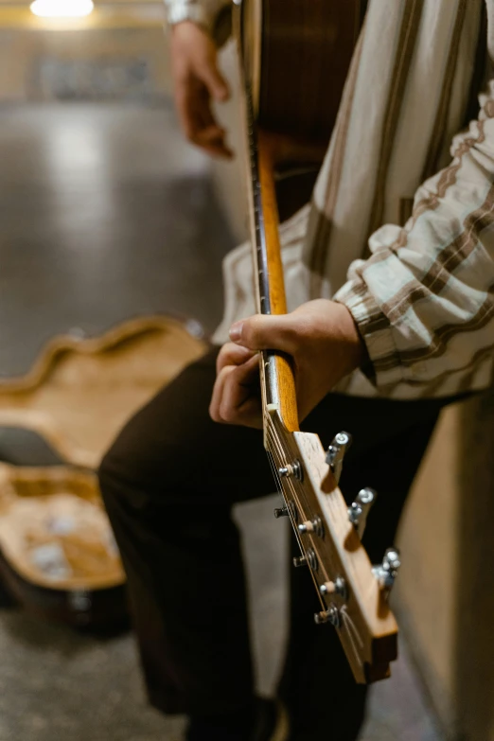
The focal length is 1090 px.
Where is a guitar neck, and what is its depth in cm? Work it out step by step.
Location: (269, 269)
Edges: (249, 96), (289, 431)
Size in the image = √((289 − 249)² + (431 − 96)²) = 337 px
True size ≈ 28.8 cm
Distance = focal length × true size ÷ size in the image = 1090 × 28.8 ÷ 337 = 93.2 cm
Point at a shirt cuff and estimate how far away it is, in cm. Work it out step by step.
Location: (373, 334)
Edges: (350, 280), (393, 384)
Size in the image = √((393 − 350)² + (384 − 280)²) = 113 px
True size ≈ 9.1 cm
Distance = focal length × true size ÷ size in the image = 1090 × 9.1 ÷ 113 = 87.8 cm
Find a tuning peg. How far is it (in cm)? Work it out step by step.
Location: (338, 453)
Edges: (336, 482), (343, 432)
Size in the image = √((343 − 336)² + (482 − 432)²) = 50 px
True size ≈ 3.3 cm
Distance = focal length × true size ÷ size in the image = 1090 × 3.3 ÷ 50 = 71.9 cm
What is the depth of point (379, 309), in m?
0.87
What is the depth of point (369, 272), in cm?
88.2
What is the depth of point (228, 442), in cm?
105.7
